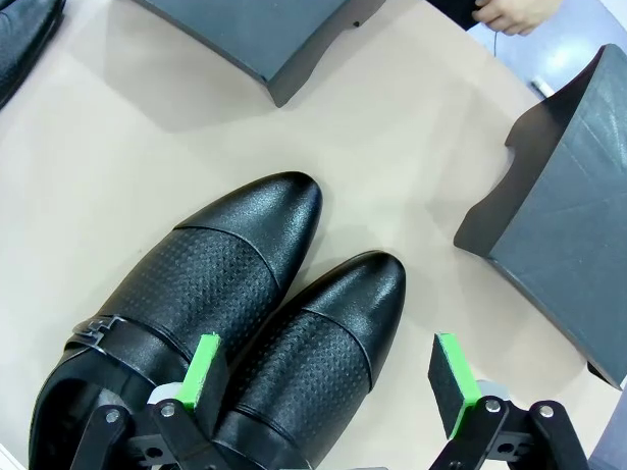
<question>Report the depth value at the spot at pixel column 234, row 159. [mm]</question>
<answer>271 millimetres</answer>
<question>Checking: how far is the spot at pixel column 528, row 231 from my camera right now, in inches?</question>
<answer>8.9 inches</answer>
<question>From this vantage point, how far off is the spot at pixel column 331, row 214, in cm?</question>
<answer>27.6 centimetres</answer>
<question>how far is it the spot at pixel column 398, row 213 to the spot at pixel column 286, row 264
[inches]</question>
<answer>4.2 inches</answer>
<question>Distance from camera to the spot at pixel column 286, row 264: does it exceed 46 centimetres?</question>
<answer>No</answer>
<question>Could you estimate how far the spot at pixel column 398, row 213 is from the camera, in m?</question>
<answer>0.284 metres</answer>
